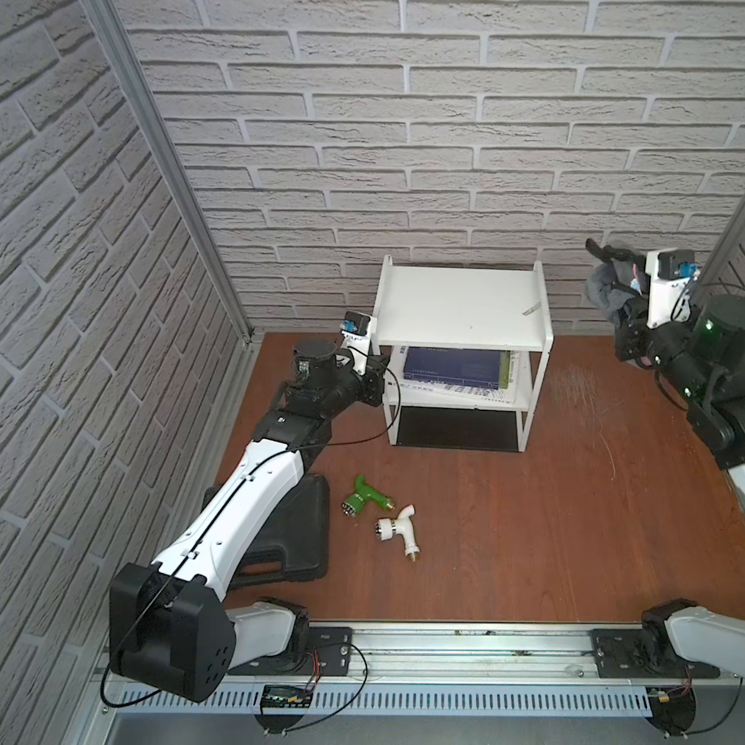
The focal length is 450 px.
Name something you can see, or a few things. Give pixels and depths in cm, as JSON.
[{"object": "green toy drill", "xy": [354, 504], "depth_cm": 88.6}, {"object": "dark blue book", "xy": [473, 367], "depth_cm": 88.6}, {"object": "white toy drill", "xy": [401, 524], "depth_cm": 87.2}, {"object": "aluminium corner post", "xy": [106, 15], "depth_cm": 70.6}]
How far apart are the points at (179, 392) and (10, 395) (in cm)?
39.3
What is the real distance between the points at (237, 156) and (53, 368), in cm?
52.3
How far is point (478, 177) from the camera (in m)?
0.934
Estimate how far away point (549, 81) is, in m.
0.795
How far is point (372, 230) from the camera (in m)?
1.030
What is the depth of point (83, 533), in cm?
70.3
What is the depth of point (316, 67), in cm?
77.7
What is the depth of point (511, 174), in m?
0.929
